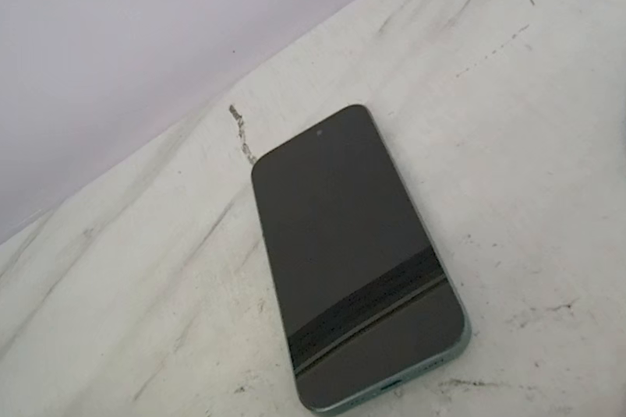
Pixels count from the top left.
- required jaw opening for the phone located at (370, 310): 70 mm
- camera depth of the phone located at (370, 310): 212 mm
